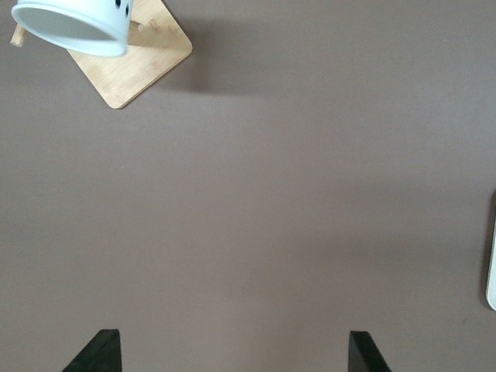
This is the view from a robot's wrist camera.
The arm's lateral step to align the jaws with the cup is 138 millimeters left.
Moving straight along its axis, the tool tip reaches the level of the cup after 168 millimeters.
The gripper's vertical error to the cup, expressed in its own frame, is 211 millimeters up.
